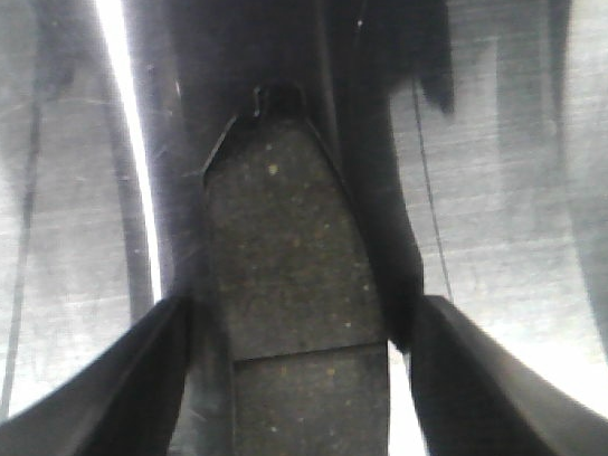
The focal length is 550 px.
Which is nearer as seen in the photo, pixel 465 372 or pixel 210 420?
pixel 465 372

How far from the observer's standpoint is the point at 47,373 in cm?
14.3

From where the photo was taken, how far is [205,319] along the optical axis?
0.139m

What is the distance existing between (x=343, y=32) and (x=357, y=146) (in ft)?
0.089

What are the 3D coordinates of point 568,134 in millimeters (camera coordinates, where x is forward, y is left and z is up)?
(136, -65, 23)

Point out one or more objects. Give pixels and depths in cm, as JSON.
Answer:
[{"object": "shiny steel table", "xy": [516, 177], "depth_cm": 13.9}]

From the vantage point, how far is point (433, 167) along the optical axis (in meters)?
0.138

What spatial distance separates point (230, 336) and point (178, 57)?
0.217 ft

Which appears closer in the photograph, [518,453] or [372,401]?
[518,453]

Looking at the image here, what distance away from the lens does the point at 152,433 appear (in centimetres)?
9.3

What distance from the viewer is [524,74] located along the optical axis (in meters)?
0.131

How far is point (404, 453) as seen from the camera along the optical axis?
0.484 ft

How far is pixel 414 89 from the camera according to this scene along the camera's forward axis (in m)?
0.133

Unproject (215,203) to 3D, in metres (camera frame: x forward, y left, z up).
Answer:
(0.123, 0.020, 0.005)

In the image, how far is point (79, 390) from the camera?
81 millimetres

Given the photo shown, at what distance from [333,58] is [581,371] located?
0.349ft

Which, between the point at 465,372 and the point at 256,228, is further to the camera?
the point at 256,228

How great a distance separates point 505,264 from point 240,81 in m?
0.082
